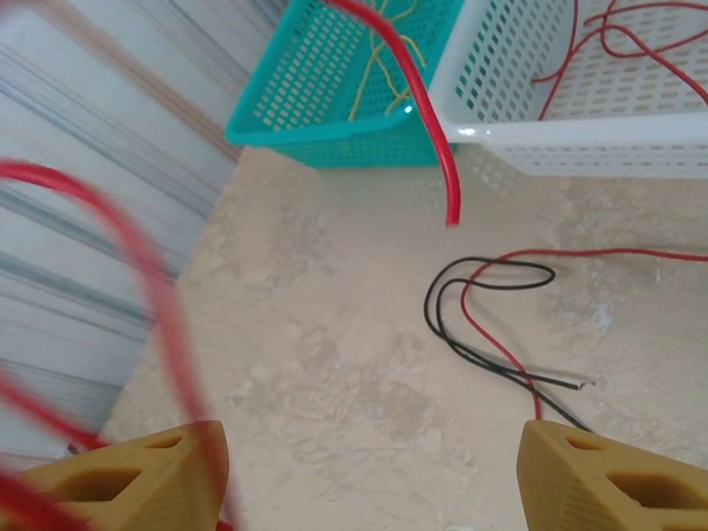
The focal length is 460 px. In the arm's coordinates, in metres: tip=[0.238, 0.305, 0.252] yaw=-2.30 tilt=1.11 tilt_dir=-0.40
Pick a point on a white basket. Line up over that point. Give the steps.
White basket: pixel (624, 119)
Where the gripper would land: (604, 513)
Error right in the image ≈ 0.073 m
Error up in the image ≈ 0.172 m
Image right, in the arm's axes = (cos(yaw), sin(yaw)) = (cos(-2.30), sin(-2.30)) = (-0.666, -0.746)
Image up, in the arm's axes = (-sin(yaw), cos(yaw)) = (0.746, -0.666)
Move = error right · image right + error up · image up = 0.073 · (-0.666, -0.746) + 0.172 · (0.746, -0.666) = (0.080, -0.169) m
Target = tip + move = (0.238, 0.305) + (0.080, -0.169) = (0.318, 0.136) m
Length of the move = √(0.080² + (-0.169)²) = 0.187 m
Lined up before the move (within 0.02 m)? 0.187 ≥ 0.02, so no
